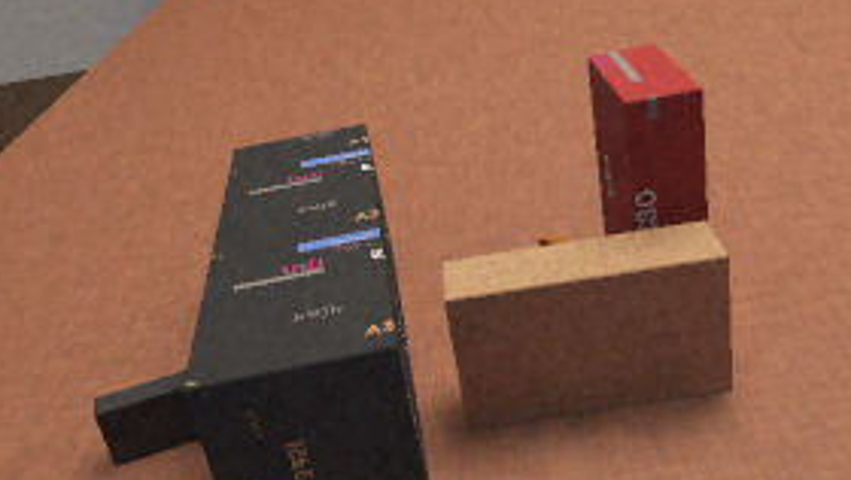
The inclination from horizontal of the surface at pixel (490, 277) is 2°.
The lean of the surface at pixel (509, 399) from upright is 0°.
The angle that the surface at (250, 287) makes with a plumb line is 90°.
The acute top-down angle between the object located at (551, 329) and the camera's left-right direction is 1°.
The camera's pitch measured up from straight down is 64°.
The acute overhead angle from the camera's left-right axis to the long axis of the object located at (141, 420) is 18°.
